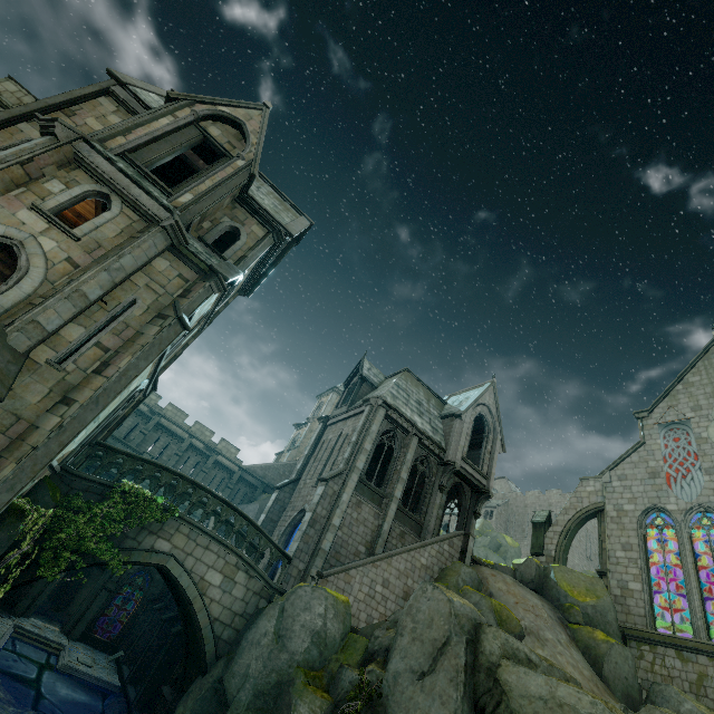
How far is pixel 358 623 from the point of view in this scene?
52.9ft

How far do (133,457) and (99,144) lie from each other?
36.3 ft

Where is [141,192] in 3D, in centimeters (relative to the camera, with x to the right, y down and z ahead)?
(-749, -571, 1239)

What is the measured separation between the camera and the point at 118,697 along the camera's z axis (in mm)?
17516

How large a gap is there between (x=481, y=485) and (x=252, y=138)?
26049 mm

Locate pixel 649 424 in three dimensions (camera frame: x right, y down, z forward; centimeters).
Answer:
(2092, 482, 2550)

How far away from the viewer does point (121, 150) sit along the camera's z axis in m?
12.8

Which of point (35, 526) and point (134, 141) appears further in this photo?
point (134, 141)

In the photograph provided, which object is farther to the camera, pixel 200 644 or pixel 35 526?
pixel 200 644

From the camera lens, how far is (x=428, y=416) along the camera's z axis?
92.2 ft

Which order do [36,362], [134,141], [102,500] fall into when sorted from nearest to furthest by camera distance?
[36,362], [102,500], [134,141]

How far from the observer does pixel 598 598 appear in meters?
19.4

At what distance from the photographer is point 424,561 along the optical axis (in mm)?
19250

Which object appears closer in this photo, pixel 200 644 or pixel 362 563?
pixel 200 644

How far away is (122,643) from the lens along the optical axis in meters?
23.1

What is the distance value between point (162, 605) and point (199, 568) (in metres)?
13.8

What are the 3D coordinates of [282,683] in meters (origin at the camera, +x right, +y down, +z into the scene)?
(-2.27, 9.98, 10.91)

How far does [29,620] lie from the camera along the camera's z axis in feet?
70.0

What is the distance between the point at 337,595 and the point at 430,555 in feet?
27.2

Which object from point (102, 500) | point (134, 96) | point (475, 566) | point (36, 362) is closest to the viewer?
point (36, 362)

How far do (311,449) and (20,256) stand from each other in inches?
832

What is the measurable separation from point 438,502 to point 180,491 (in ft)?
55.5

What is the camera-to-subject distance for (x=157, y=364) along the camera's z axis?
44.8ft
